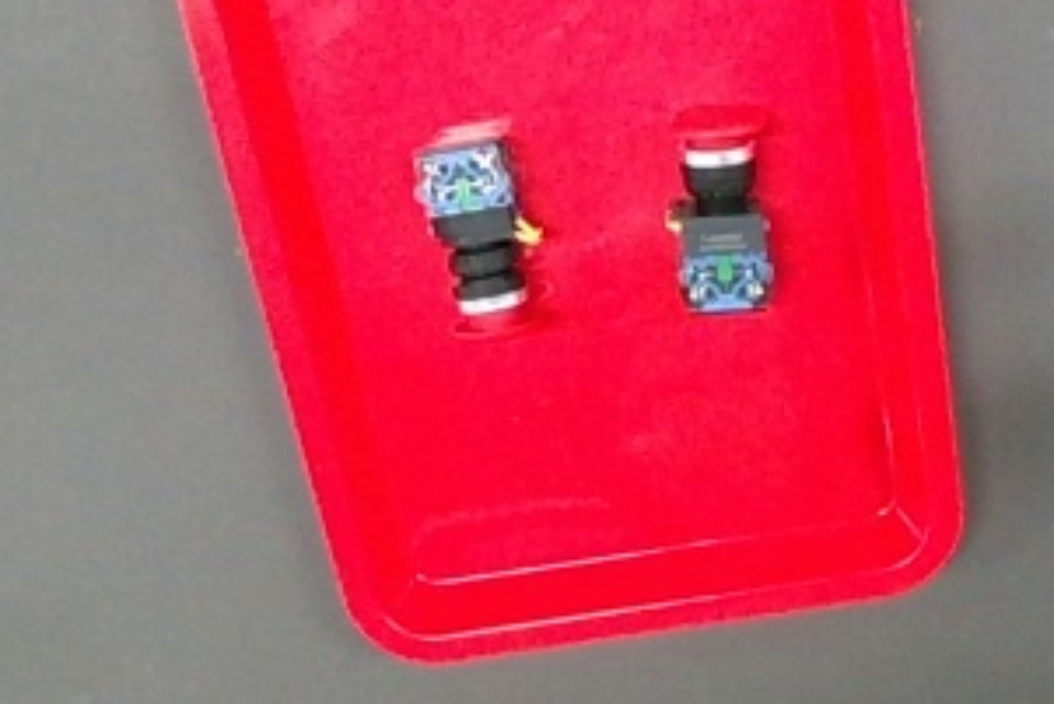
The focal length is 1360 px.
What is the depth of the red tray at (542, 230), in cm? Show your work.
True size ≈ 26.4 cm
Edge pixels: (257, 285), (921, 159)
Apparent size = √((921 - 257)² + (285 - 159)²) = 676 px
Depth = focal length · true size / apparent size = 1360 · 26.4 / 676 = 53.1 cm
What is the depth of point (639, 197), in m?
0.55
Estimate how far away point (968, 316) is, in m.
0.56
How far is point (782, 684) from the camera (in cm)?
62.1
